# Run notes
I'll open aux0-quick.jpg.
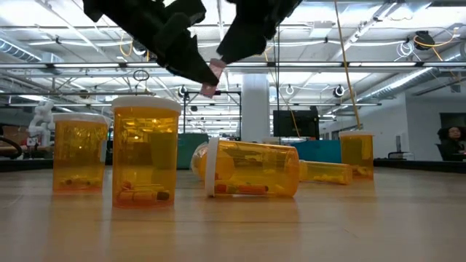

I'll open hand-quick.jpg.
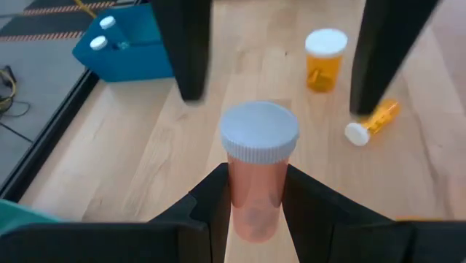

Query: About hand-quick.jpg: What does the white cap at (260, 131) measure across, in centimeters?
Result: Approximately 2.5cm
